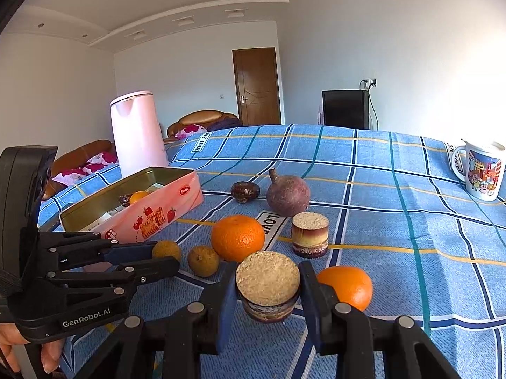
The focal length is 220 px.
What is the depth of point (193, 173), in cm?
27.7
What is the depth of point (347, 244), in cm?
19.1
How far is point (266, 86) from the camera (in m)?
3.927
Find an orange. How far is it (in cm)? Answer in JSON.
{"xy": [238, 236], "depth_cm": 17.2}
